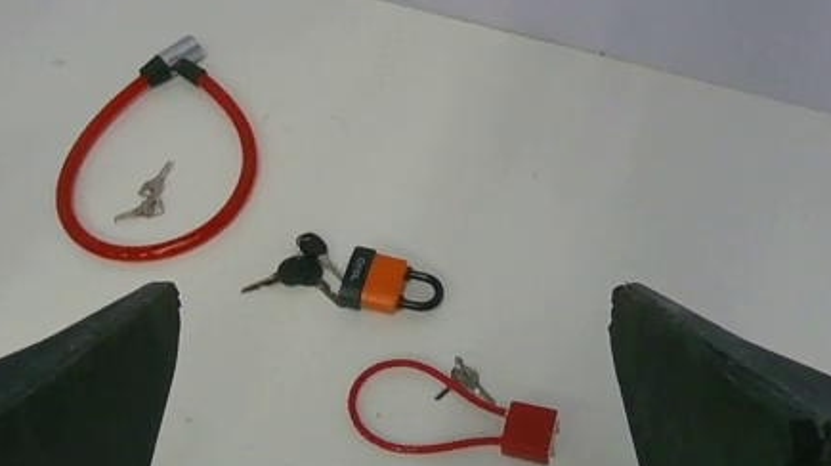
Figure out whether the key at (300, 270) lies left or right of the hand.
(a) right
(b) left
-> b
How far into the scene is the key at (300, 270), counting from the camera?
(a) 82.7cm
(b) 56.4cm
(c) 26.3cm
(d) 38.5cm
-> b
